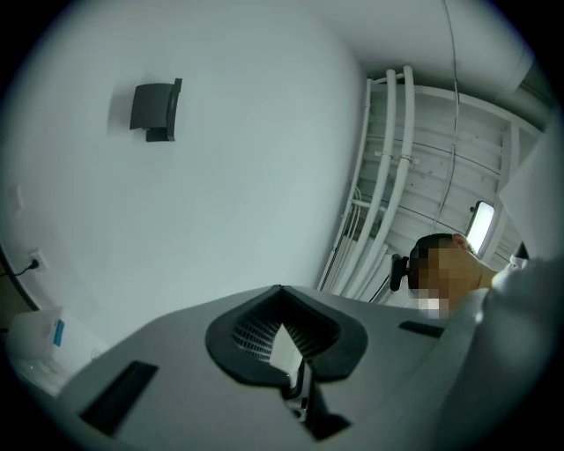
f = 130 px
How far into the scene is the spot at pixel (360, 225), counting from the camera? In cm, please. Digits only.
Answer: 134.6
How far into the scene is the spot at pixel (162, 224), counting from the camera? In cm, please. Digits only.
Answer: 43.5
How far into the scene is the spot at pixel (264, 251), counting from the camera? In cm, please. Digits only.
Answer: 84.1
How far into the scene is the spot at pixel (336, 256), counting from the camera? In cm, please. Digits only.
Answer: 147.1
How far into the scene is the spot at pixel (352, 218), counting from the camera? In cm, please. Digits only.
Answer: 134.7
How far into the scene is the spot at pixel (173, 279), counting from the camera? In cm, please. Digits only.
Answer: 51.1
